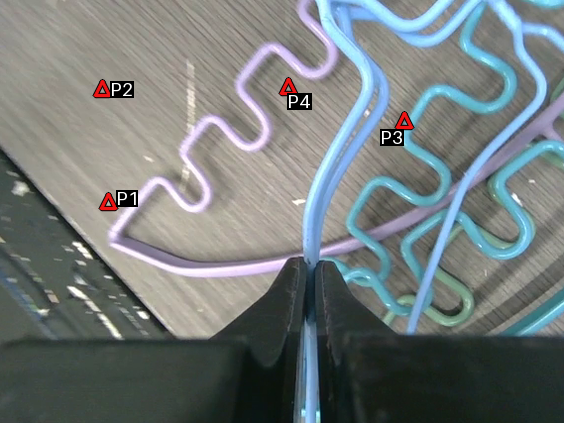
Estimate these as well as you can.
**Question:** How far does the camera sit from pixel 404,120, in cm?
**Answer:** 20.9

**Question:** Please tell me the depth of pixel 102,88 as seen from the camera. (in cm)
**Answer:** 26.0

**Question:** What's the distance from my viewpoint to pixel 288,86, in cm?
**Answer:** 22.6

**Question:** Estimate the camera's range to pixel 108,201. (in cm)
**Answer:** 26.7

